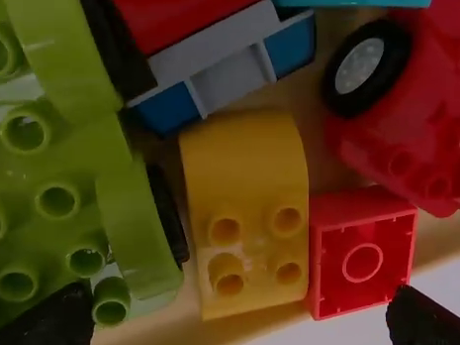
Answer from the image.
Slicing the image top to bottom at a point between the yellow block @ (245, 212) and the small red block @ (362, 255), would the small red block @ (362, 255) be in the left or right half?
Right
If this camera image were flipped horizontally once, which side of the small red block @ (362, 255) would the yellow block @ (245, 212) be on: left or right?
Right
